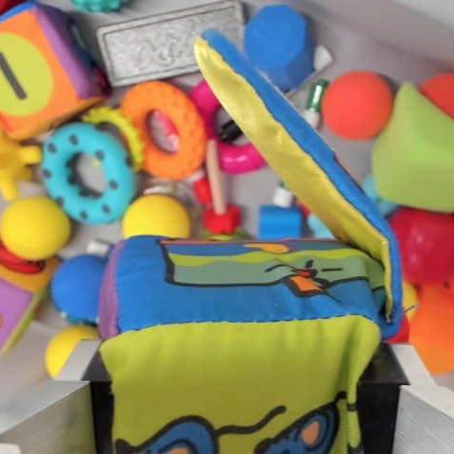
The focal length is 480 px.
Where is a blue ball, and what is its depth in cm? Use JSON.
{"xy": [78, 276], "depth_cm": 45.0}
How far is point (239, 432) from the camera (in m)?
0.09
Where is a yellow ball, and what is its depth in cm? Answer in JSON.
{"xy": [34, 227], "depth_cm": 44.8}
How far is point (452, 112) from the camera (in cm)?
41.0
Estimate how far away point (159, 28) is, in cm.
41.8
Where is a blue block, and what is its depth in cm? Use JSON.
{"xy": [278, 222], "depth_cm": 46.7}
